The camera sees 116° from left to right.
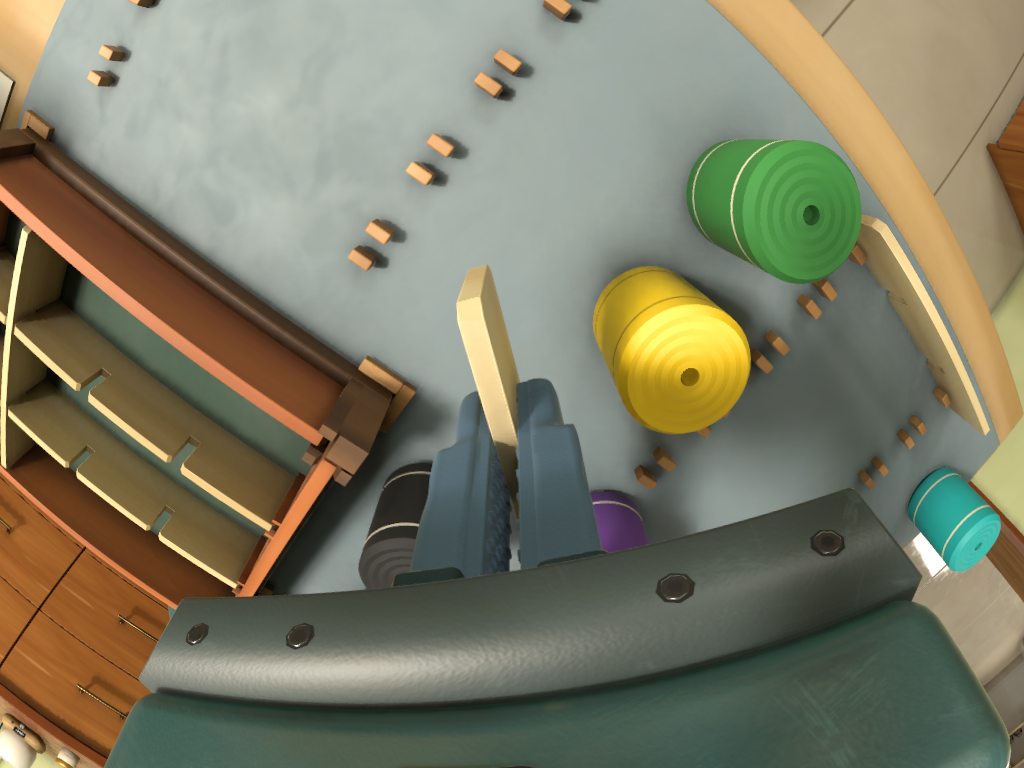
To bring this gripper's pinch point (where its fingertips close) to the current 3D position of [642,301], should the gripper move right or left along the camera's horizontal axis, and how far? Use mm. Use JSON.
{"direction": "right", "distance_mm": 53}

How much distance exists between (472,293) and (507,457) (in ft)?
0.135

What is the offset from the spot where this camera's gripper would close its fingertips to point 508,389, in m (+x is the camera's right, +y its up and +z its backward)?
(-0.001, 0.008, 0.026)

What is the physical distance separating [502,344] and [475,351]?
0.023 metres

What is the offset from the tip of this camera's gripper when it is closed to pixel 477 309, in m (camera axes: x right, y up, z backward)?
(-0.008, 0.025, 0.042)

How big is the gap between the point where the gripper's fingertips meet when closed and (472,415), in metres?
0.021

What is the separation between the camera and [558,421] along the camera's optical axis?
12.7 cm

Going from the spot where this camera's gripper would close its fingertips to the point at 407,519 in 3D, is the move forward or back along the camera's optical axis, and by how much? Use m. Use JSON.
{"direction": "forward", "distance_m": 0.090}

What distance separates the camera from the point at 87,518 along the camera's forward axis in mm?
271

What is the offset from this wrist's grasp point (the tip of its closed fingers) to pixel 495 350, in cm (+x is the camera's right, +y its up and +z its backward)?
(-0.4, 1.7, 3.6)

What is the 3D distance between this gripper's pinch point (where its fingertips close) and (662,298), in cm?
8.3

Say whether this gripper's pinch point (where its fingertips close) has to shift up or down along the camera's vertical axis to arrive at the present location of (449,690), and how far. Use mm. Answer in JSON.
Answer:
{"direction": "down", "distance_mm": 25}

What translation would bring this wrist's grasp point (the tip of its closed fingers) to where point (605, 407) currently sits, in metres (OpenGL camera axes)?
(0.052, -0.004, -0.125)

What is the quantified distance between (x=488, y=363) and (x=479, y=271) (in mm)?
35

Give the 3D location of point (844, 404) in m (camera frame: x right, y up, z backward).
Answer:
(0.215, -0.013, -0.279)

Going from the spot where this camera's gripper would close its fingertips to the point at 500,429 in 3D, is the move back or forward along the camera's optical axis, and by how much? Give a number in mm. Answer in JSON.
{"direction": "back", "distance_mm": 31}

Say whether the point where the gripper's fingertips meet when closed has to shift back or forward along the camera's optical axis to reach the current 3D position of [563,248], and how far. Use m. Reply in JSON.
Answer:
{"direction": "forward", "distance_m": 0.086}

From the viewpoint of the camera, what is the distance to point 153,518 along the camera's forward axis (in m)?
0.254

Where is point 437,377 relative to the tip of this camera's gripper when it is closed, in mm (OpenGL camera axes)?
(-40, 12, -116)

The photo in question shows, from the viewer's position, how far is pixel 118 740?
0.140 ft
